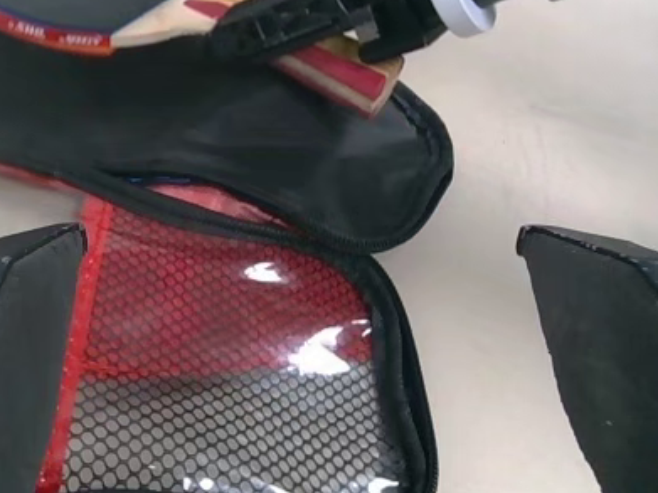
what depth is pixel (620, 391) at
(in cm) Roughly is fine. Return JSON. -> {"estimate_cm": 8}
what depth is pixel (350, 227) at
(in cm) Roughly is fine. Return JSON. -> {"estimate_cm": 26}
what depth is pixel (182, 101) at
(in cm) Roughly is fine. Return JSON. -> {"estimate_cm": 29}
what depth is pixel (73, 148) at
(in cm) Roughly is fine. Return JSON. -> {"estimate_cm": 26}
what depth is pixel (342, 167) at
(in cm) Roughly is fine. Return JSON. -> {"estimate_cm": 28}
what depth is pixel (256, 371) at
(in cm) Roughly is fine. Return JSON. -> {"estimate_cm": 22}
